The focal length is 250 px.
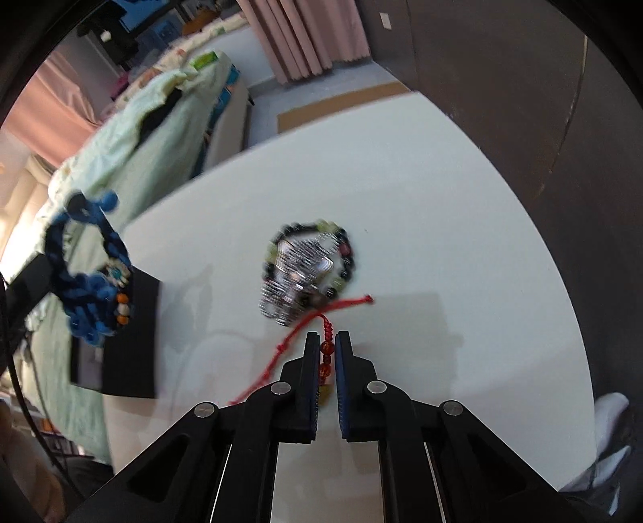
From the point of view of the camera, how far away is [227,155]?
2.436 feet

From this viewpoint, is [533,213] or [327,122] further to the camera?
[533,213]

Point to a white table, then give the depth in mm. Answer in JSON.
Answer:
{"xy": [442, 209], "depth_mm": 150}

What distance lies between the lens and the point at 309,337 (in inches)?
4.50

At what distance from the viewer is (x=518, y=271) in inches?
4.61

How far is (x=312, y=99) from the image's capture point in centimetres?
108.1

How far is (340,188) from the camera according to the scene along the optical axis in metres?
0.18

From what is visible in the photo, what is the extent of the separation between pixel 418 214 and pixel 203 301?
176 millimetres

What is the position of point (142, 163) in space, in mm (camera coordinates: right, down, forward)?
(-430, -267, 419)

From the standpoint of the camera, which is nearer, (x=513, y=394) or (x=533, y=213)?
(x=513, y=394)

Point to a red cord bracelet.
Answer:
(327, 347)

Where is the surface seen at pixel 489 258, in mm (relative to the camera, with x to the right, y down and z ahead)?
(101, -12, 127)

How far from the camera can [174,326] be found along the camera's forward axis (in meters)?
0.18

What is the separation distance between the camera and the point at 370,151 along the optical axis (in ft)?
0.62

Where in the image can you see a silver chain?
(299, 274)

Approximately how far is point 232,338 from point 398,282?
117 mm

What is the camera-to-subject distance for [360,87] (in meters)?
1.02

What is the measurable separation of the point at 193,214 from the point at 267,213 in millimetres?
101

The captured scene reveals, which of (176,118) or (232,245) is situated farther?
(176,118)

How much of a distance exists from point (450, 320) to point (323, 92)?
1420mm
